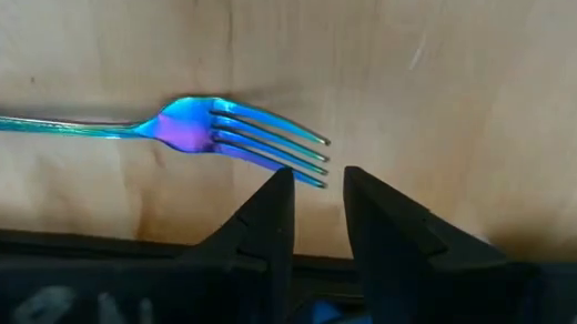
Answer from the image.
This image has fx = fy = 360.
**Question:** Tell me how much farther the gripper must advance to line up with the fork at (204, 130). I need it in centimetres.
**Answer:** About 2.6 cm

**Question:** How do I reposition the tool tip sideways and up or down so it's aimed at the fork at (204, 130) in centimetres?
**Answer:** 4.2 cm to the left, 0.8 cm up

